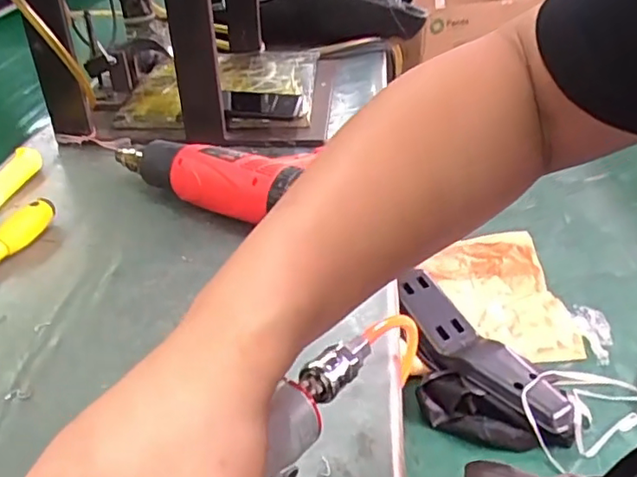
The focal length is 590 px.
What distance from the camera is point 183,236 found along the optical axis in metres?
0.653

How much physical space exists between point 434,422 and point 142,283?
97.4cm

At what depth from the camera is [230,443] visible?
0.670ft

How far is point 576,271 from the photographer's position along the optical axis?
6.051 feet

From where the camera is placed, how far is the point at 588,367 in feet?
4.890

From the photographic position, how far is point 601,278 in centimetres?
187.7

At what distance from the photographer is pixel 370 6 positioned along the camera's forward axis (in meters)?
1.302

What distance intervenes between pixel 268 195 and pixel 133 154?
23.4cm

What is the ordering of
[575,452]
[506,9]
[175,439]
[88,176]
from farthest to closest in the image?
[506,9]
[575,452]
[88,176]
[175,439]

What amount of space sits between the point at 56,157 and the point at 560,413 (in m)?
1.110

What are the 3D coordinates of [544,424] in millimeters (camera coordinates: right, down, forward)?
(470, 389, 1276)

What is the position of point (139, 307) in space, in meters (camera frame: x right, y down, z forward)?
(-0.171, 0.066, 0.559)

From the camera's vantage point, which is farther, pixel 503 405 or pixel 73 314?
pixel 503 405

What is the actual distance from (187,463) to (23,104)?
1.035 metres

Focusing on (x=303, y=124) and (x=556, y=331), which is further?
(x=556, y=331)

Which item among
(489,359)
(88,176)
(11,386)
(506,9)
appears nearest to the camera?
(11,386)

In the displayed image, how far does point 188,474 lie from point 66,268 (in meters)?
0.469

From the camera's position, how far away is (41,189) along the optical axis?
0.759 metres

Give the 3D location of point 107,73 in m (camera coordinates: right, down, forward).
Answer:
(-0.363, -0.284, 0.999)

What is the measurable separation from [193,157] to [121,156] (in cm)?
13.2

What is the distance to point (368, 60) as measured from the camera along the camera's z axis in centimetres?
115.5

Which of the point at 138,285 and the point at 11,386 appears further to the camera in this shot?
the point at 138,285

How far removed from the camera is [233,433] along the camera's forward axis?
0.206m
